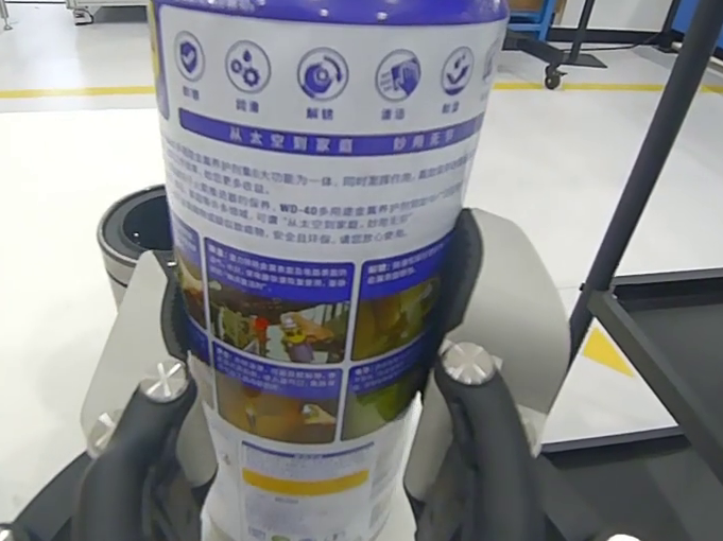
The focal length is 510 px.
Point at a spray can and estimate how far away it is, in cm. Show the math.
Location: (325, 227)
Edges: (161, 141), (478, 141)
Size in the image = 478 - 161 = 317 px
Physical size ≈ 5.5 cm
Distance = focal length * physical size / size in the image = 510 * 5.5 / 317 = 8.8 cm
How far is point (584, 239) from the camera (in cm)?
134.1
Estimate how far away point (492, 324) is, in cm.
8.6
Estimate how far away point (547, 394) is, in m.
0.086
